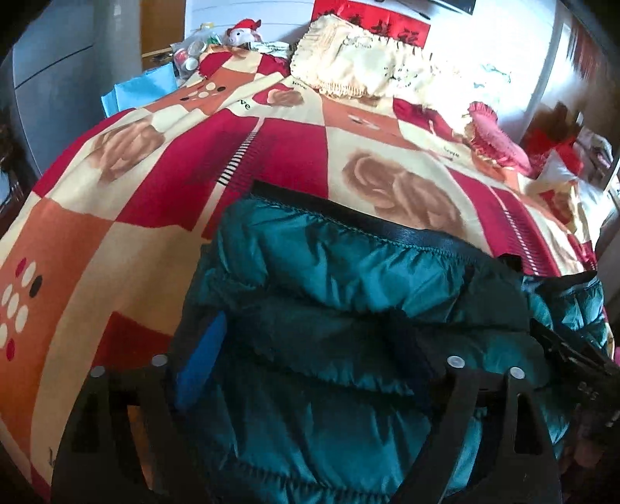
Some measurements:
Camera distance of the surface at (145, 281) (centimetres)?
18.0
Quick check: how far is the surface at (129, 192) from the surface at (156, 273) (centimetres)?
14.8
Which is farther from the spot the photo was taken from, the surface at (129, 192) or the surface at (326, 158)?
surface at (326, 158)
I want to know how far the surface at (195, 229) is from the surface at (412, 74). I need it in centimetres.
90.3
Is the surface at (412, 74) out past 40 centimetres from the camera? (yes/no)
Yes.
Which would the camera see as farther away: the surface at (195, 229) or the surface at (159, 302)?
surface at (195, 229)
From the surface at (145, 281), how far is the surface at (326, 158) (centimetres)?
28.6
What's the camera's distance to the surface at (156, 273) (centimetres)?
18.7
